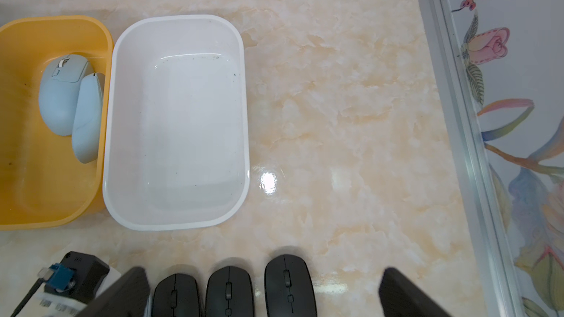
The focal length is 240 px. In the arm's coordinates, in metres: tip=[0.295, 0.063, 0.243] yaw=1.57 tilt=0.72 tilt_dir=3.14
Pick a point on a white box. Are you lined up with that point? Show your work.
White box: pixel (175, 118)
Where the gripper would land if lowered straight down: (264, 237)
Error right in the image ≈ -0.129 m
Error up in the image ≈ 0.150 m
Image right, in the arm's axes = (cos(yaw), sin(yaw)) = (cos(1.57), sin(1.57)) = (0.001, 1.000)
Image up, in the arm's axes = (-sin(yaw), cos(yaw)) = (-1.000, 0.001)
Move = error right × image right + error up × image up = -0.129 × (0.001, 1.000) + 0.150 × (-1.000, 0.001) = (-0.150, -0.129) m
Goal = tip + move = (0.295, 0.063) + (-0.150, -0.129) = (0.145, -0.066) m
Distance to move = √((-0.150)² + (-0.129)²) = 0.198 m
Lined up (within 0.02 m)? 0.198 ≥ 0.02, so no
